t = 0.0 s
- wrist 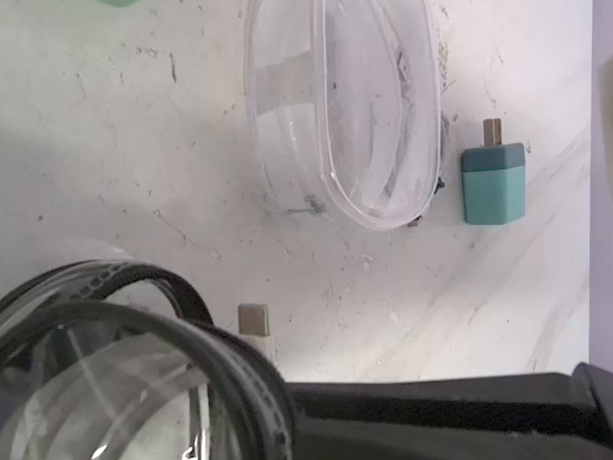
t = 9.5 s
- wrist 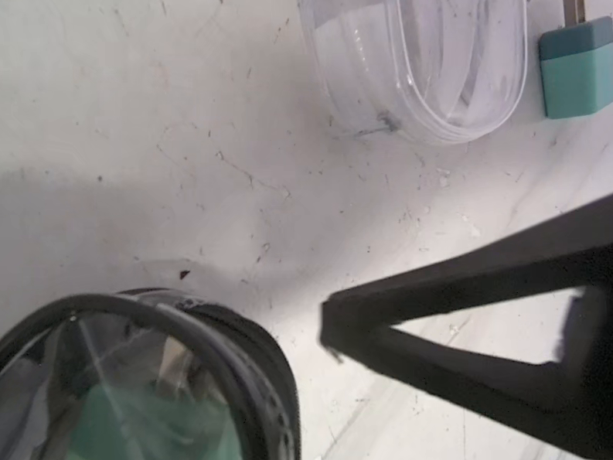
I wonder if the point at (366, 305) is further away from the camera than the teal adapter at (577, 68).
No.
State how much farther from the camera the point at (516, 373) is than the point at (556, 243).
23 mm.
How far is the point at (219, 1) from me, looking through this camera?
156 mm.
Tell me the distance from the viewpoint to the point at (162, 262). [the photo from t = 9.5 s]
141 mm.
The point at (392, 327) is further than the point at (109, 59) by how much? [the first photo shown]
123 mm.
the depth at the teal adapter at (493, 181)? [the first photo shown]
334 mm.
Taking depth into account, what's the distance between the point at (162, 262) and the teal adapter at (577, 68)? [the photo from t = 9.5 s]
263 mm.
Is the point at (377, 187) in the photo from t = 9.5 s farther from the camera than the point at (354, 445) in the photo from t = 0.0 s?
Yes.
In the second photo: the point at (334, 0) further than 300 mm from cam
No.
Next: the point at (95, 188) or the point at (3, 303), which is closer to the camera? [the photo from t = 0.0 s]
The point at (3, 303).
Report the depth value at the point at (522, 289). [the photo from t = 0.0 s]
434 mm.
